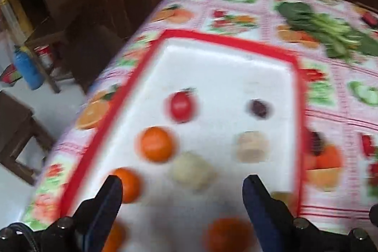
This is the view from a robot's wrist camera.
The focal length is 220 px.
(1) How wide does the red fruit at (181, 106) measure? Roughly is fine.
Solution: 3 centimetres or so.
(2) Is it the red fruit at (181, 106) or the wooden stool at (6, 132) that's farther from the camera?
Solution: That would be the wooden stool.
